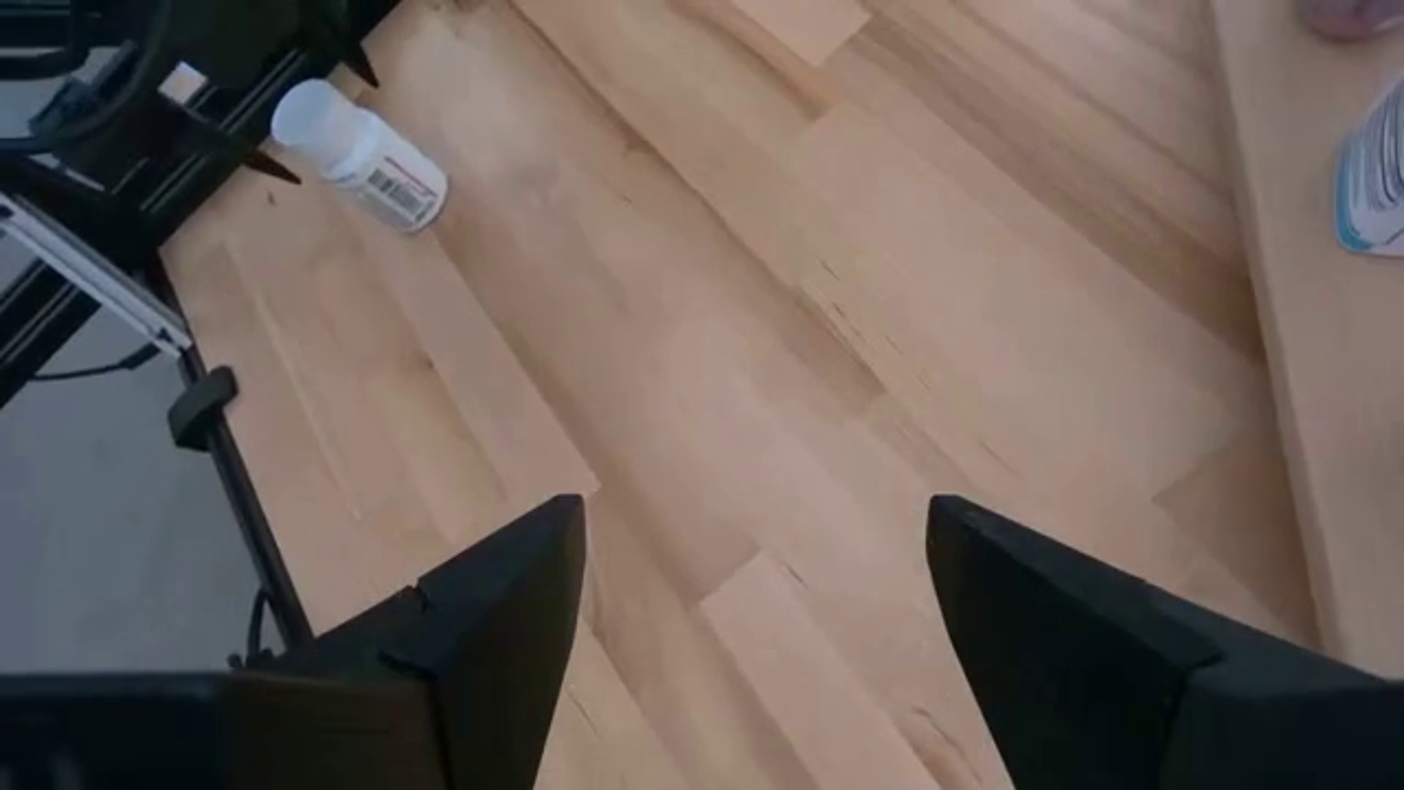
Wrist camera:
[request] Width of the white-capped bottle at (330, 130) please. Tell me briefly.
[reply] About 1.7 in.
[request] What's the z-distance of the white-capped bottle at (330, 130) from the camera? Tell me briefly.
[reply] Close to 15.1 in.
